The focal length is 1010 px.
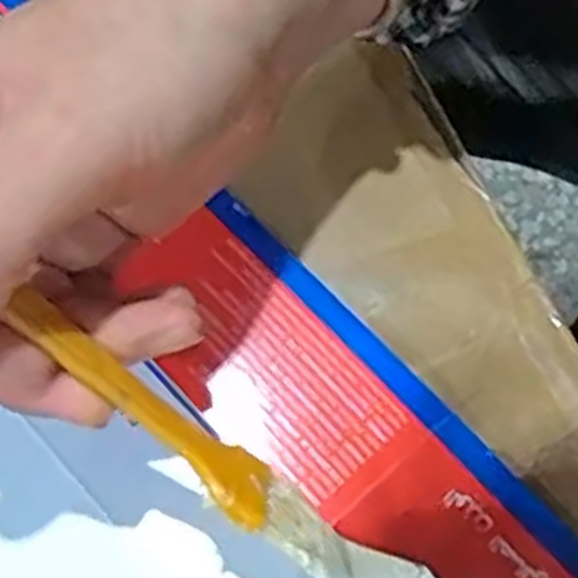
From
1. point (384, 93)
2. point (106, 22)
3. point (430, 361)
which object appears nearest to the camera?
point (106, 22)

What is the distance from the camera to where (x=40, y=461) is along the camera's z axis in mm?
272

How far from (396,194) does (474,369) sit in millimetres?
63

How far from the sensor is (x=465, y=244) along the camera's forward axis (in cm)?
31.5

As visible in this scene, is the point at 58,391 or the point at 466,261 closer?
the point at 58,391

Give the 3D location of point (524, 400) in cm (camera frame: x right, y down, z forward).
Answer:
(6.9, 3.3, 29.3)

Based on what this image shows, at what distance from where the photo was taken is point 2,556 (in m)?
0.266

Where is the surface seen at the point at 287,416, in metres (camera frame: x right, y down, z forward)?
(0.000, 0.035, 0.280)

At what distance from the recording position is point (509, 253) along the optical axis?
315 millimetres

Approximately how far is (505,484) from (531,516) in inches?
0.43

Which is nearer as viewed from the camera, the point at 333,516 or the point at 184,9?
the point at 184,9

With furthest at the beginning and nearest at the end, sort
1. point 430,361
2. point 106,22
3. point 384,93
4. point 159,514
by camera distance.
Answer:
point 384,93
point 430,361
point 159,514
point 106,22

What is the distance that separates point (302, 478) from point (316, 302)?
53mm

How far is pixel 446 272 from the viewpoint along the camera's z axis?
1.019 ft

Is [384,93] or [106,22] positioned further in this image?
[384,93]

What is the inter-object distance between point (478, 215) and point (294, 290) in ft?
0.223

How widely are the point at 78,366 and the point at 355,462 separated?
9.0 centimetres

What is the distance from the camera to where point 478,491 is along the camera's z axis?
27.5 cm

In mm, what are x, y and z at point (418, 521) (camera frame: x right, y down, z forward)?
(35, 62, 272)

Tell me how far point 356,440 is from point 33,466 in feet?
0.289

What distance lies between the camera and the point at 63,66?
0.666 feet

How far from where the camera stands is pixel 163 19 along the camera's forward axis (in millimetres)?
212

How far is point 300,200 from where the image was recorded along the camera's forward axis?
1.049ft
